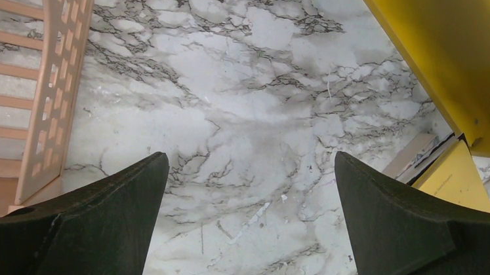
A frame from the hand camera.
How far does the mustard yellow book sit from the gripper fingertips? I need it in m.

0.31 metres

